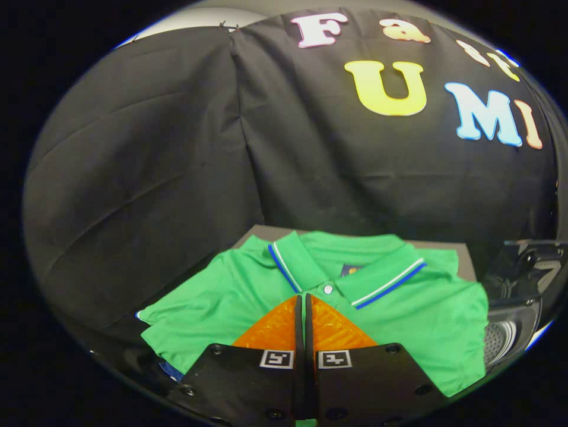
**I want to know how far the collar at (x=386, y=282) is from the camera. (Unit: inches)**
Estimated at 7.0 in.

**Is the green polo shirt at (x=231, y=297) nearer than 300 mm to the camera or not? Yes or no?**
Yes

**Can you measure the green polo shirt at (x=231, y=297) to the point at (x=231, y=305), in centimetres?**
They're about 1.5 cm apart.

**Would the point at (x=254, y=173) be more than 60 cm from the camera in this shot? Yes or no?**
Yes

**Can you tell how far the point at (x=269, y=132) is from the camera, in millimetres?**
It's 712 mm away.

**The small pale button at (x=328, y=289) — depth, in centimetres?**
About 19.7 cm.

